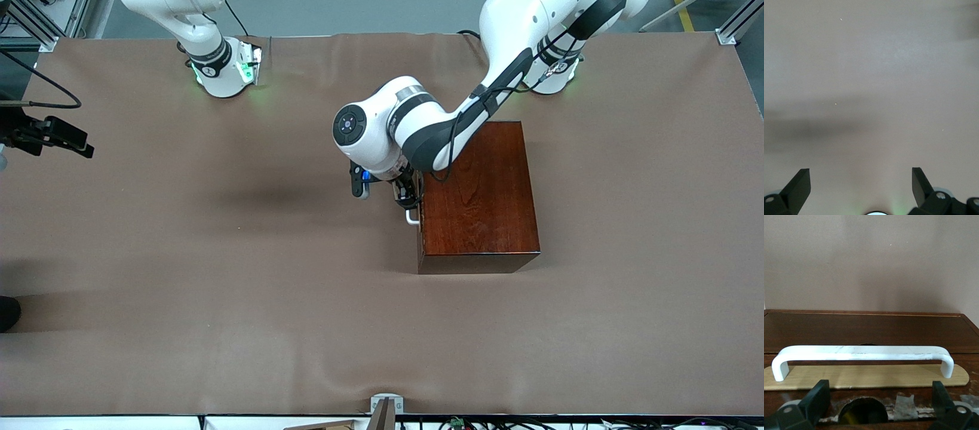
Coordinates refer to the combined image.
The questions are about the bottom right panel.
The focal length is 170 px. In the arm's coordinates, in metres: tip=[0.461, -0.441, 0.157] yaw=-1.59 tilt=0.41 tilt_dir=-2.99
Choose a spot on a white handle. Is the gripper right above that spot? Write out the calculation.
White handle: pixel (862, 352)
Going straight down, the gripper lands at: (881, 390)
Error right in the image ≈ -0.015 m
Error up in the image ≈ 0.040 m
Image right, in the arm's axes = (cos(yaw), sin(yaw)) = (cos(-1.59), sin(-1.59)) = (-0.019, -1.000)
Image up, in the arm's axes = (-sin(yaw), cos(yaw)) = (1.000, -0.019)
Move = error right * image right + error up * image up = -0.015 * (-0.019, -1.000) + 0.040 * (1.000, -0.019) = (0.040, 0.014) m
New position = tip + move = (0.461, -0.441) + (0.040, 0.014) = (0.501, -0.427) m
Distance to move = sqrt(0.040^2 + 0.014^2) = 0.042 m
Lined up (within 0.02 m)? 0.042 >= 0.02, so no
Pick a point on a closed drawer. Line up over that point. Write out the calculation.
Closed drawer: pixel (859, 332)
Going straight down, the gripper lands at: (881, 390)
Error right in the image ≈ -0.028 m
Error up in the image ≈ 0.005 m
Image right, in the arm's axes = (cos(yaw), sin(yaw)) = (cos(-1.59), sin(-1.59)) = (-0.019, -1.000)
Image up, in the arm's axes = (-sin(yaw), cos(yaw)) = (1.000, -0.019)
Move = error right * image right + error up * image up = -0.028 * (-0.019, -1.000) + 0.005 * (1.000, -0.019) = (0.006, 0.028) m
New position = tip + move = (0.461, -0.441) + (0.006, 0.028) = (0.467, -0.413) m
Distance to move = sqrt(0.006^2 + 0.028^2) = 0.029 m
Lined up before the move (within 0.02 m)? 0.029 >= 0.02, so no
